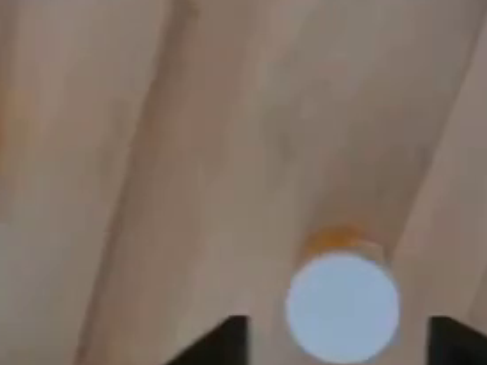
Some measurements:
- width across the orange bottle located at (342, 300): 4.4 cm
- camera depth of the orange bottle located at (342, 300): 22.3 cm
